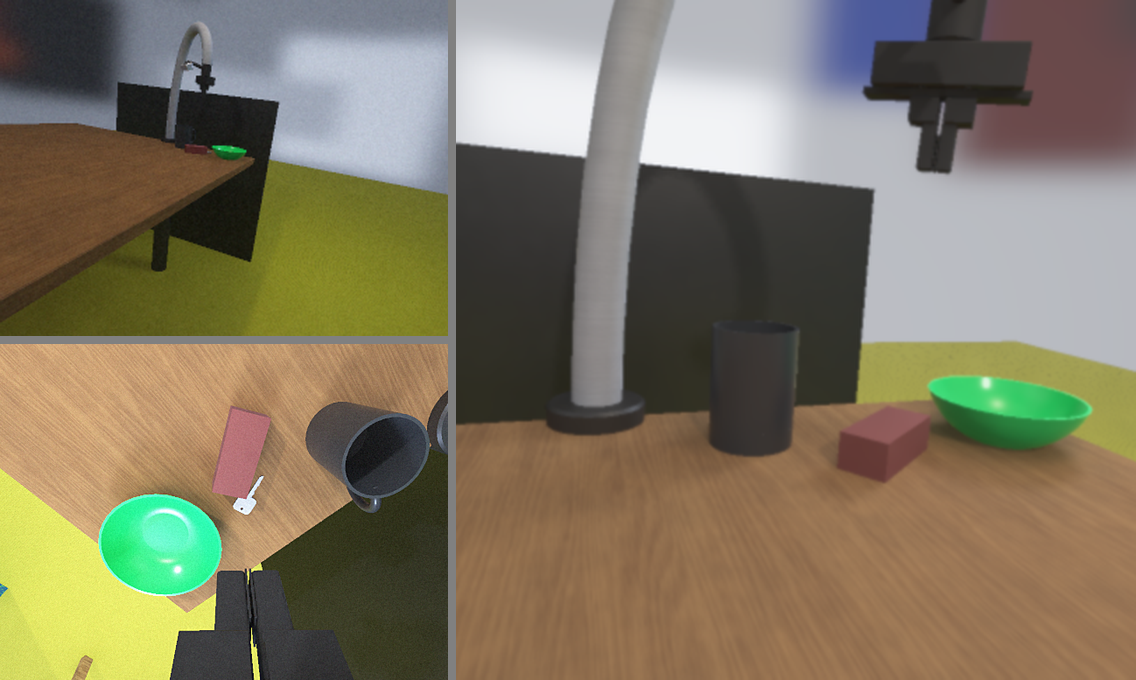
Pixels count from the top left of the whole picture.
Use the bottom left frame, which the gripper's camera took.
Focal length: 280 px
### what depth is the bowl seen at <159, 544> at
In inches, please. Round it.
Its depth is about 16 inches.

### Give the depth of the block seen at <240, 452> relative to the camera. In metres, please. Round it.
Somewhere near 0.31 metres.

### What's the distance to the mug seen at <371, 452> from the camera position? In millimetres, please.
It's 322 millimetres away.

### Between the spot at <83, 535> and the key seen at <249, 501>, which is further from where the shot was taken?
The spot at <83, 535>, it's more distant.

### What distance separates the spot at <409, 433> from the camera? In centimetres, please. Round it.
26 centimetres.

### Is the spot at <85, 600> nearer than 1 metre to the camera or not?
no

